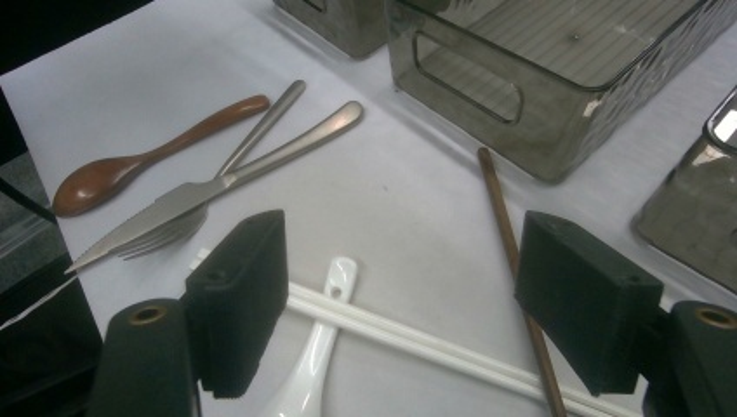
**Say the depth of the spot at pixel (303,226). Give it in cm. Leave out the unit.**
24.5

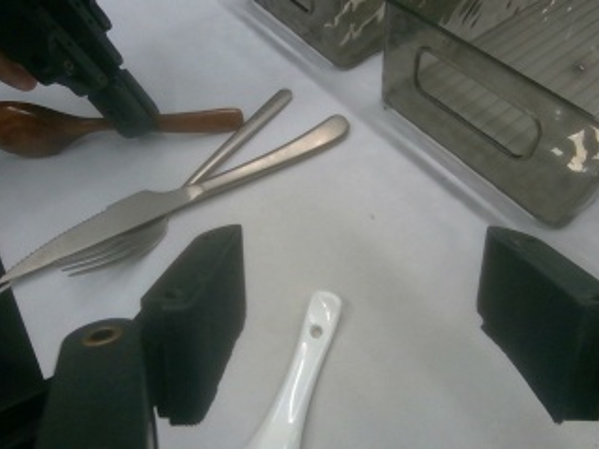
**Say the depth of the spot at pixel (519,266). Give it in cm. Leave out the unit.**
7.9

